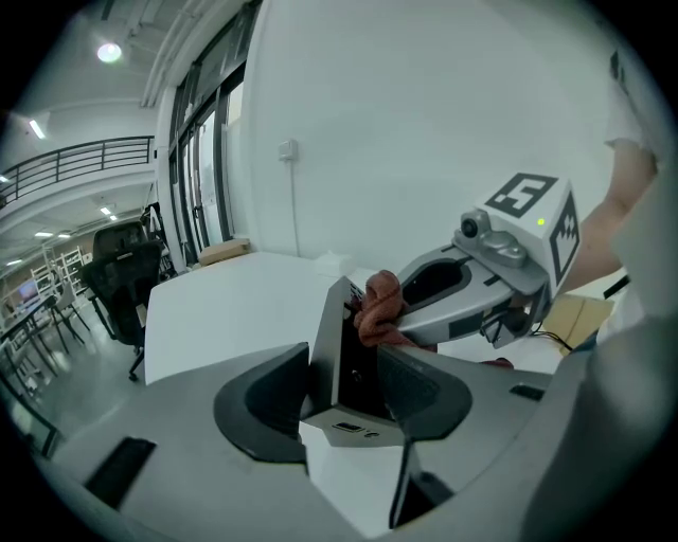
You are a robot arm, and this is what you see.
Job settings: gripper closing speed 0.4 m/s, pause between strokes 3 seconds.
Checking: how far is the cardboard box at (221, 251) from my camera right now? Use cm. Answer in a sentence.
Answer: The depth of the cardboard box at (221, 251) is 76.9 centimetres.
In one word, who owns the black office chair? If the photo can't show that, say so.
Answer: Unknown
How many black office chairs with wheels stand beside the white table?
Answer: There is one black office chair beside the table.
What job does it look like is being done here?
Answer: Wiping an object with a cloth
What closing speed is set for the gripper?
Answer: 0.4 m/s
